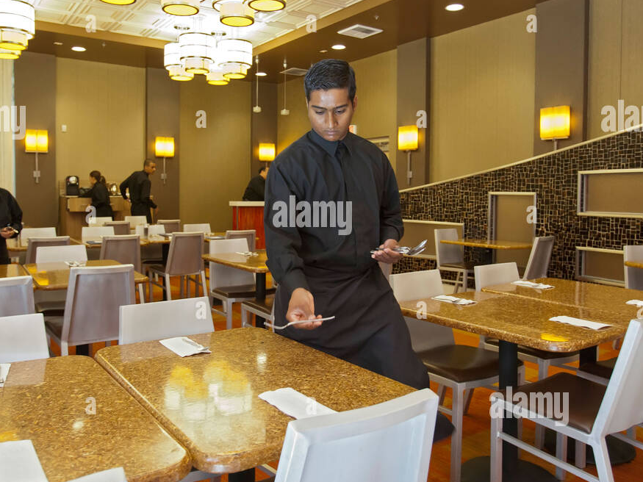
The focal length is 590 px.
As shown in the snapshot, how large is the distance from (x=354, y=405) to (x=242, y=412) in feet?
0.89

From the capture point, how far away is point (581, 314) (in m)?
2.60

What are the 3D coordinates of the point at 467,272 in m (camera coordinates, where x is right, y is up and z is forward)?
(1.64, -0.36, 6.61)

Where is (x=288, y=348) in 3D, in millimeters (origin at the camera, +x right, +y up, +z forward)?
(-113, -366, 1988)

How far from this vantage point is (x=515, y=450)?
9.13 ft

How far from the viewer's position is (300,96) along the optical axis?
40.4 feet

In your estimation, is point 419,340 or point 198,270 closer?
point 419,340

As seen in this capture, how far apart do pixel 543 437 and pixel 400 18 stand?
6.56m

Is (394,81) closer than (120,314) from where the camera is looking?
No

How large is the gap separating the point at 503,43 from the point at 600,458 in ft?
23.5

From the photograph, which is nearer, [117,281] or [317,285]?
[317,285]

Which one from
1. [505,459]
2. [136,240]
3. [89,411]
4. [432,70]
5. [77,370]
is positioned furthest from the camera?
[432,70]

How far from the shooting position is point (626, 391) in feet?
6.62

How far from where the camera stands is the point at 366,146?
223 cm

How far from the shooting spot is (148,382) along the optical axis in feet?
5.33

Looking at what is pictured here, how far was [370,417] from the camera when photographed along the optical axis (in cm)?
105

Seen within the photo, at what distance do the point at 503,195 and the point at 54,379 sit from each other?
602 cm

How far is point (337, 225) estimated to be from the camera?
2.05m

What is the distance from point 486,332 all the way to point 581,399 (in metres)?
0.49

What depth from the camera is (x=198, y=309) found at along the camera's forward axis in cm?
242

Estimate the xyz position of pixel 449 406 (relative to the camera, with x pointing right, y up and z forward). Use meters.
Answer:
(0.78, -1.01, 3.59)

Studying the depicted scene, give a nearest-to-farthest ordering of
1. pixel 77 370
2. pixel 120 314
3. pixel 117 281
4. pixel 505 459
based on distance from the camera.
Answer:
pixel 77 370, pixel 120 314, pixel 505 459, pixel 117 281

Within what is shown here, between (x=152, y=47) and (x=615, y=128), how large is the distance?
23.7ft
